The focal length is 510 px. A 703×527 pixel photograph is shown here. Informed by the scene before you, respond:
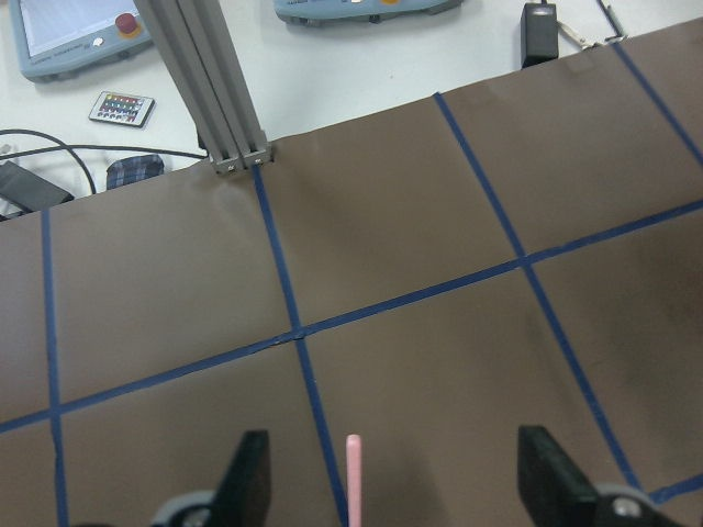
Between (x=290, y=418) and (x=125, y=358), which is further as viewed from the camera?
(x=125, y=358)

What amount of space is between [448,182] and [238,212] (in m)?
0.238

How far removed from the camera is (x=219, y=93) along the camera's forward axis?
487 mm

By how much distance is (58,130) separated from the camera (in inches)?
28.77

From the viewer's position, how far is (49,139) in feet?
2.367

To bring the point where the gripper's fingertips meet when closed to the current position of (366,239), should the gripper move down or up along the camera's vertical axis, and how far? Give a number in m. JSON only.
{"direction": "up", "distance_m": 0.083}

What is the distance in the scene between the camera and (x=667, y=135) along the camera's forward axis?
584 millimetres

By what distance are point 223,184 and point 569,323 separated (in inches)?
15.79

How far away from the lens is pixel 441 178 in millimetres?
578

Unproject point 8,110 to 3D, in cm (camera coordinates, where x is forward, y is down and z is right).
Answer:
(75.2, -22.7, -51.2)

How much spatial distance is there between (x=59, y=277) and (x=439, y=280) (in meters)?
0.409

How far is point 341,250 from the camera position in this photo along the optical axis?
1.794ft

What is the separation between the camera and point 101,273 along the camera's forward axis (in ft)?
1.811

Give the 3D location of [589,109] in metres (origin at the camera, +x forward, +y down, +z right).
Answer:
(0.606, -0.183, 0.279)

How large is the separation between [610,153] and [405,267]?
0.273m

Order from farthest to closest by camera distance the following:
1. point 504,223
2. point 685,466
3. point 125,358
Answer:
point 504,223, point 125,358, point 685,466

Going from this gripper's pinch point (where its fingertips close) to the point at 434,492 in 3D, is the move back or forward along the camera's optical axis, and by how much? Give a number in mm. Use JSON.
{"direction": "forward", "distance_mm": 284}

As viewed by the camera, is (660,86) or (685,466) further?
(660,86)

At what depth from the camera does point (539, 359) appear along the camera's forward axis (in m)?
0.487

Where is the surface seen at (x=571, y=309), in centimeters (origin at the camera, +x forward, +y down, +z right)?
(50.5, 4.5, 21.5)

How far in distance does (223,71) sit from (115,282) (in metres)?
0.250

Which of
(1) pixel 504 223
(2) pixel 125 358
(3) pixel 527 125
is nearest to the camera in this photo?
(2) pixel 125 358

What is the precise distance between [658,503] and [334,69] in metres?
0.655

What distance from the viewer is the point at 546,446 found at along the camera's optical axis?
0.443 feet

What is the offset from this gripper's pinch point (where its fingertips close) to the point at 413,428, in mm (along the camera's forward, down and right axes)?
(307, 93, 43)

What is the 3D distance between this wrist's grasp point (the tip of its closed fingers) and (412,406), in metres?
0.327

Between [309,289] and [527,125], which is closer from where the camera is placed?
[309,289]
